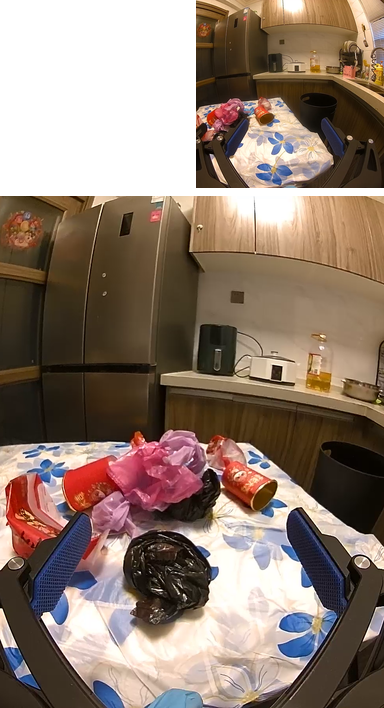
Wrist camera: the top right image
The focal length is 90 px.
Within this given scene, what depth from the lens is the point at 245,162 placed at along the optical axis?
7.55 inches

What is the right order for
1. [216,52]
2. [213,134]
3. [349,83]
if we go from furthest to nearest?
[216,52] → [349,83] → [213,134]

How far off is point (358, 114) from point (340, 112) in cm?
29.2

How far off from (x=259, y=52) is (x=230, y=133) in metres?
1.351

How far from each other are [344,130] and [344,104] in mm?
212

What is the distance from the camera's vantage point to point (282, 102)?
650 mm

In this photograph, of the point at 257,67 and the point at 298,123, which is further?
the point at 257,67

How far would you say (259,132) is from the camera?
32.6cm

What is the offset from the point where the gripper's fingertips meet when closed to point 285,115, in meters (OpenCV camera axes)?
(-0.016, 0.081, 0.343)

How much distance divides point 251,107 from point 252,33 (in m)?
0.979

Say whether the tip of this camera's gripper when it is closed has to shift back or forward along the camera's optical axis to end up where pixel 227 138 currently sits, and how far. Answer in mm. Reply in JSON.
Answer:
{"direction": "back", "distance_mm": 67}

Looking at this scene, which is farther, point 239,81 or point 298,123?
point 239,81

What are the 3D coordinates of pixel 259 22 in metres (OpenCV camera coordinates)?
(-0.450, -1.102, 0.990)

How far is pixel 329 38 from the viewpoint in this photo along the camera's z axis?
1.250 m

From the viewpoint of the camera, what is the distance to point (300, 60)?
57.17 inches

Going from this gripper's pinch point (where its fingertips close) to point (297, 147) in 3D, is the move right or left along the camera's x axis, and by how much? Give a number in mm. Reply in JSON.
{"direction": "right", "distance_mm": 37}

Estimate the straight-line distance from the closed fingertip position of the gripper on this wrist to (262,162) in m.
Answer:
0.207

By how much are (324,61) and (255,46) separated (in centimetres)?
113.0

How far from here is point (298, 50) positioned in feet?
4.619

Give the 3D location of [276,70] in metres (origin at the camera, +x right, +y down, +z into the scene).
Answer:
(-0.204, -0.342, 1.283)

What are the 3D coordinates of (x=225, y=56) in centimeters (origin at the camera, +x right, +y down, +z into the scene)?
(-87.3, -52.0, 89.8)

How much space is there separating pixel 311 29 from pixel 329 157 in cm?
157.6

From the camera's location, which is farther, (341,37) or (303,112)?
(341,37)

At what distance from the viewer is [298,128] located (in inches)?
14.75

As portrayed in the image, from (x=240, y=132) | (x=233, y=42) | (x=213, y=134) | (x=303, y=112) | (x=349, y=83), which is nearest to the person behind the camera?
(x=240, y=132)

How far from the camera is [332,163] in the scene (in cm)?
19.6

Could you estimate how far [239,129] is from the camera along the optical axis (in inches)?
3.14
